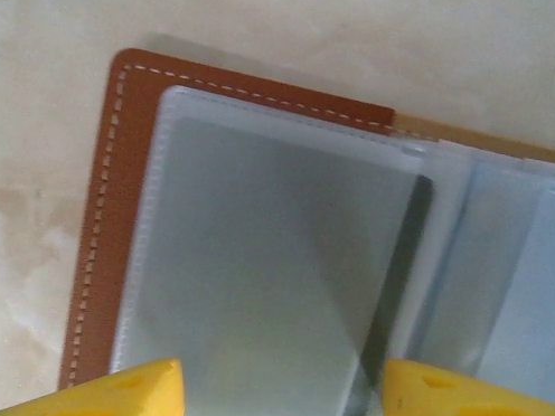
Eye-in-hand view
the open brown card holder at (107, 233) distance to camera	97 mm
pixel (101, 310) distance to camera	100 mm
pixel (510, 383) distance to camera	88 mm
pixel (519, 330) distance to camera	86 mm
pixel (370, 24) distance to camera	89 mm
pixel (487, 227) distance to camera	85 mm
